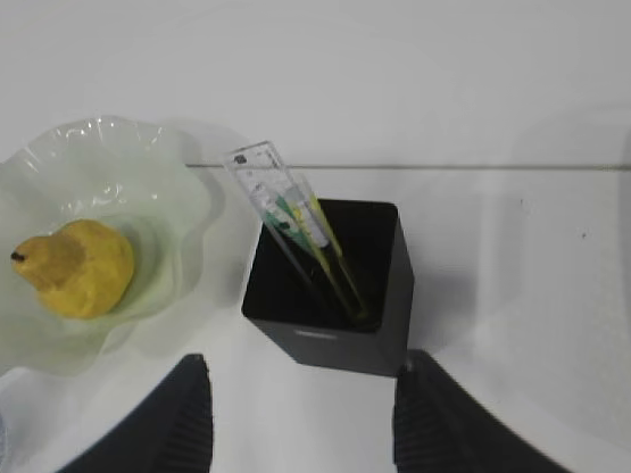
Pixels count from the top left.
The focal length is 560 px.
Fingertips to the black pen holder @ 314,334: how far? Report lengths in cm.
17.1
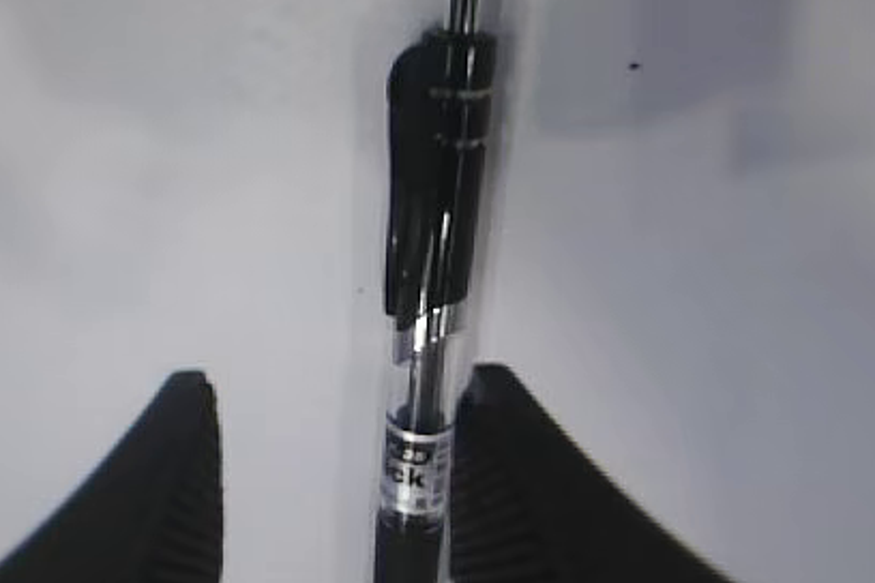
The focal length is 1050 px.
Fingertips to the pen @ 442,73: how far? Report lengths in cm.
5.8
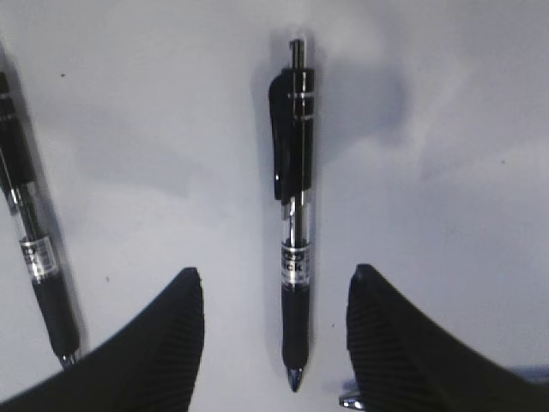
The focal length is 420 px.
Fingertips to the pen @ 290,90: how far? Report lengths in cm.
6.3
